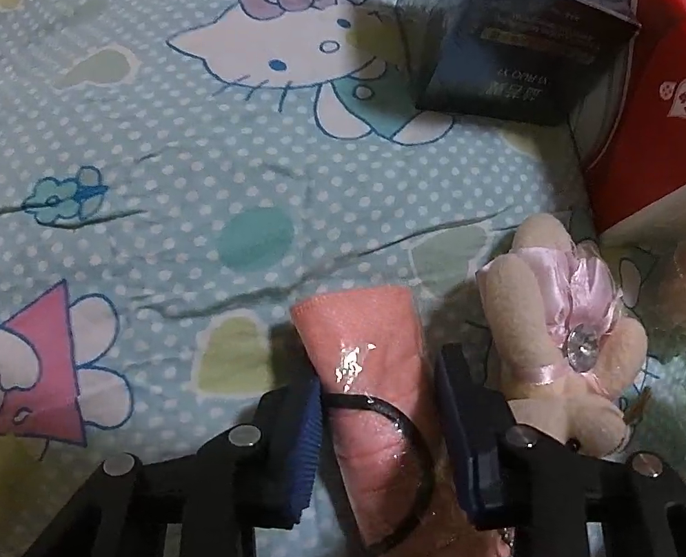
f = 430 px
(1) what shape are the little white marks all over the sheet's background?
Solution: they're small round dots.
(2) What's the camera's distance to the rolled pink towel @ 369,358?
Solution: About 11 centimeters.
(3) Point 374,422 or point 478,427, which one's closer?
Solution: Point 478,427.
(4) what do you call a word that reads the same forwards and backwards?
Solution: it's called a palindrome.
(5) Say the depth of the cartoon-print sheet @ 114,110.
Solution: About 12 centimeters.
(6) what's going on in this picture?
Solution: a gripper with two dark jaws is reaching around a pink item on a cartoon-print sheet, with a small plush toy and a couple of boxes nearby.
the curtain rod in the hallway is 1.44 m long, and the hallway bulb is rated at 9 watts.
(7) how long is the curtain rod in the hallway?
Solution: 1.44 m
(8) Depth reading at the dark box @ 507,34?
Solution: About 12 centimeters.
